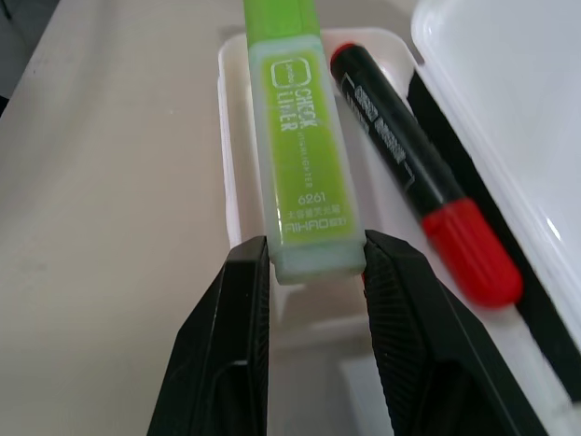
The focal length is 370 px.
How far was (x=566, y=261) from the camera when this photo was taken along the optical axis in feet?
0.382

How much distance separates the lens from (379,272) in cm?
8.1

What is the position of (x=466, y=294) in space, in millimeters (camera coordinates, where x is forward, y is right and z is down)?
(125, 59, 26)

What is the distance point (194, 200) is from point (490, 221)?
10.8 cm

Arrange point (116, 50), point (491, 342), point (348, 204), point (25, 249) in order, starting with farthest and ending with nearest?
point (116, 50), point (25, 249), point (348, 204), point (491, 342)

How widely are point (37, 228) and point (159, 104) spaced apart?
0.231ft

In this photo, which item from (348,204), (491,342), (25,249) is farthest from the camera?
(25,249)

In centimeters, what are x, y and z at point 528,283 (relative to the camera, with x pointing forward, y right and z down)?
(12.3, 7.9, 2.2)

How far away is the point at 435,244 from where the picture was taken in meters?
0.133

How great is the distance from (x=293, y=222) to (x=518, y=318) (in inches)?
3.60

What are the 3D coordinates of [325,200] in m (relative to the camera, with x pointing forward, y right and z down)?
(0.092, 0.008, -0.004)

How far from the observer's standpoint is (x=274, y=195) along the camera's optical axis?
3.74 inches

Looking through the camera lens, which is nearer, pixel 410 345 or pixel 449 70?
pixel 410 345

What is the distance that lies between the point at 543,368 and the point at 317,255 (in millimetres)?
86

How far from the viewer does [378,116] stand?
150mm

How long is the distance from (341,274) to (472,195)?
0.079 m

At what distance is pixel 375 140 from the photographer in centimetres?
15.3

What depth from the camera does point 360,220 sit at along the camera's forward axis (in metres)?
0.094

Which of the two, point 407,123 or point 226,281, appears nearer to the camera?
point 226,281

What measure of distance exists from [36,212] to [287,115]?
0.103 m

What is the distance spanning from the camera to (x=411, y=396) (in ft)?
0.216

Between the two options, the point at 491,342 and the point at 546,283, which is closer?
the point at 491,342

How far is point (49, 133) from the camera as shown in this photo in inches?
6.06
